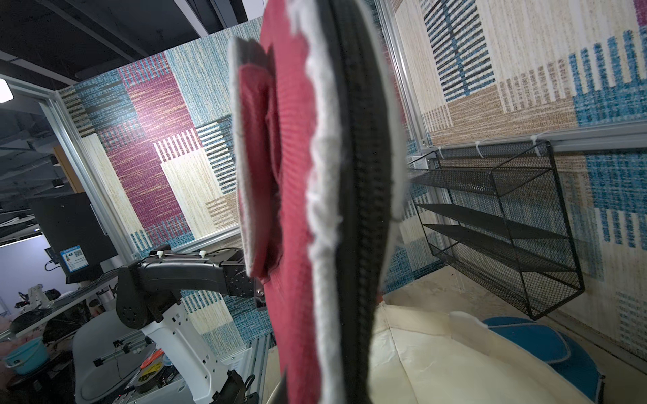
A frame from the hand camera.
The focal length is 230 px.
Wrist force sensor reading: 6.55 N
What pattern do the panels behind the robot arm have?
They have a patchwork of colored rectangles and rows of short stripes.

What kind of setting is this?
An indoor robot workspace with patterned panels

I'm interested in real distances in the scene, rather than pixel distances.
What's the straight distance from the spot at (176,297) over to the spot at (186,238)?
326 millimeters

Could you estimate how much farther the spot at (133,119) is from the camera than the spot at (569,269)?
234 millimeters

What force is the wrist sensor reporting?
The wrist sensor is reporting a force of 6.55 N.

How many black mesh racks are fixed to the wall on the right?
There is one black mesh rack on the right.

what's the real distance the spot at (535,342) to the spot at (553,243)
189 millimeters

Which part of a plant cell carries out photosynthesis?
The chloroplast

